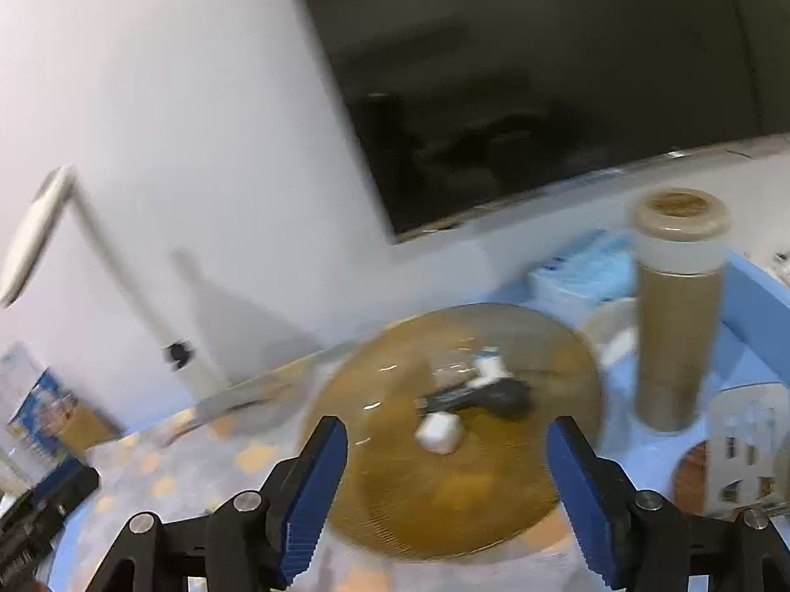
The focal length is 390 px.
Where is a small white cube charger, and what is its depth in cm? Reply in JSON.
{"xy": [439, 434], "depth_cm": 35.7}
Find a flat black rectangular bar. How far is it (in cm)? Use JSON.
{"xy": [447, 400], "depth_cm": 38.9}
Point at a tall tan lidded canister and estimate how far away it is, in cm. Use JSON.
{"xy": [676, 311], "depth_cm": 22.3}
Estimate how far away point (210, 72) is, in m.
0.32
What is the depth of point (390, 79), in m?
0.30
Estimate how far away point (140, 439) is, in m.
0.49
